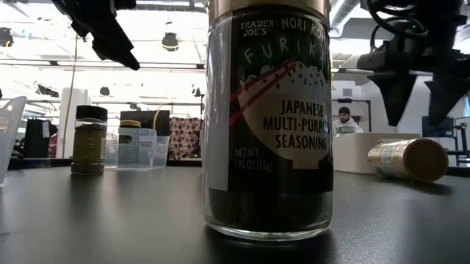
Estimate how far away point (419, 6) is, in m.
0.32
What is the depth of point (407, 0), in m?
0.30
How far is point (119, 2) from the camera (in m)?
0.40
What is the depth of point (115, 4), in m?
0.41
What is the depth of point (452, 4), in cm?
29.9
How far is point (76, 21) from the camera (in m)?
0.37
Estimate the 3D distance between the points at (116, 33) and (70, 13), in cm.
7.8
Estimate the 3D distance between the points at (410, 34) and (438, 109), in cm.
12.1
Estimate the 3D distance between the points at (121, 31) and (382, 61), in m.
0.35
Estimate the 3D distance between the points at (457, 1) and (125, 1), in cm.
48.0
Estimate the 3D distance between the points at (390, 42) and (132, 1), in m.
0.42
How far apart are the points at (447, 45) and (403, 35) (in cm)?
5.8
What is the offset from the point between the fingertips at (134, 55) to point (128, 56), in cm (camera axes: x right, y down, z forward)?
-2.2, -0.8, 2.8
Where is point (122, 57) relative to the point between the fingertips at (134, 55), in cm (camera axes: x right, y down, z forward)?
-3.2, -0.5, 2.6
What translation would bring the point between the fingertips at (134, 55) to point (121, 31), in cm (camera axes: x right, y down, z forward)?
-0.4, -2.2, -3.6
